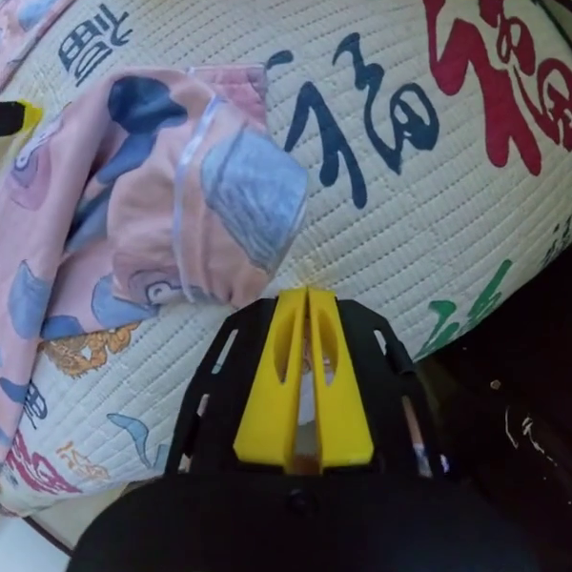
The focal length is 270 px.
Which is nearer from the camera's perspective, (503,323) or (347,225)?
(347,225)

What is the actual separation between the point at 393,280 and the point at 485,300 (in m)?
0.080

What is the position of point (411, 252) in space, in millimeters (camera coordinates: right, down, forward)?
(69, -19, 138)

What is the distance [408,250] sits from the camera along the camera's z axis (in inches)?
5.41

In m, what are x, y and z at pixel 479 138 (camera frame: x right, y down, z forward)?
(0.112, -0.089, 0.119)

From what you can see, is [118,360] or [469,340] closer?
[118,360]

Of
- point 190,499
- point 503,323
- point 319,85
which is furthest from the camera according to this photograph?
point 503,323

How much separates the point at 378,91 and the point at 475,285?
13.1 centimetres

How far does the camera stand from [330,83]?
4.65 inches

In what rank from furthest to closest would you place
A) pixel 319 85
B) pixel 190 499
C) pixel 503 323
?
pixel 503 323
pixel 319 85
pixel 190 499

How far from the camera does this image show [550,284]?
6.40 inches

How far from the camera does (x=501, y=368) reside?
0.600ft

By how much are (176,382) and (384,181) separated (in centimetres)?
17.1

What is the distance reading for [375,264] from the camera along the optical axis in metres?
0.141

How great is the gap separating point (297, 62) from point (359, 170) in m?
0.070

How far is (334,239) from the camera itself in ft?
0.449

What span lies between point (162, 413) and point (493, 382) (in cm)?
27.6

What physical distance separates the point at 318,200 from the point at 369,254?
0.129 ft

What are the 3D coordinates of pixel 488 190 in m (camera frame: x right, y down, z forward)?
(0.119, -0.059, 0.125)

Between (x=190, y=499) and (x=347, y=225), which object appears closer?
(x=190, y=499)

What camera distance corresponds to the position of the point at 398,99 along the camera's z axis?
0.388 feet

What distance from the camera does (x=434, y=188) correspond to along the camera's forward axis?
0.420ft

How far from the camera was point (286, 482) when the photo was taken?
0.153 feet
